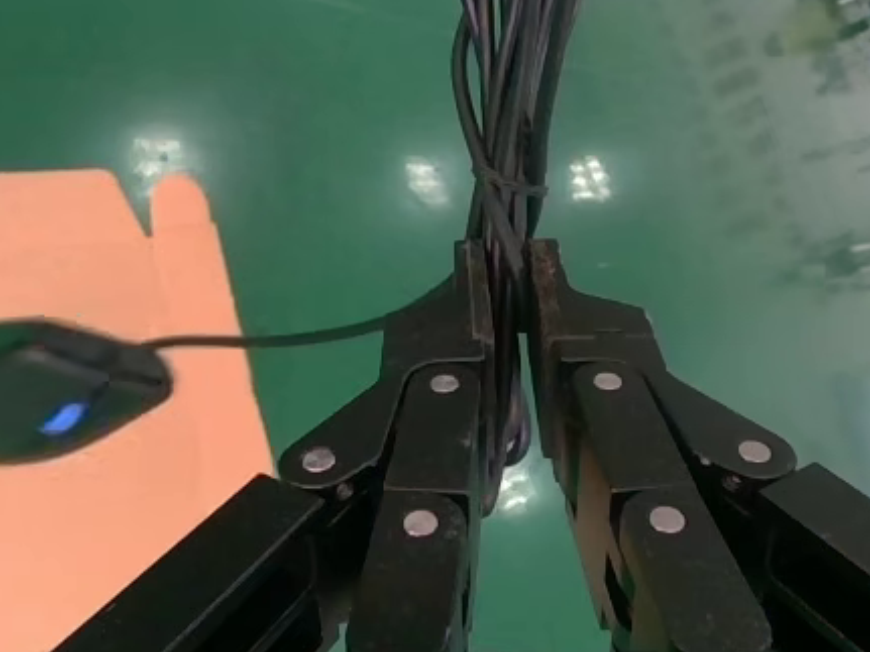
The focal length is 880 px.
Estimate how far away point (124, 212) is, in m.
0.569
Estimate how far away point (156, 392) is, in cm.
54.3
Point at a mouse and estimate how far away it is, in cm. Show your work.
Pixel: (17, 388)
Edge pixels: (31, 319), (31, 461)
Size in pixels = 461 − 319 = 142 px
True size ≈ 7.9 cm
Depth = focal length × true size ÷ size in pixels = 880 × 7.9 ÷ 142 = 49.0 cm
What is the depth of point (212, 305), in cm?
59.7
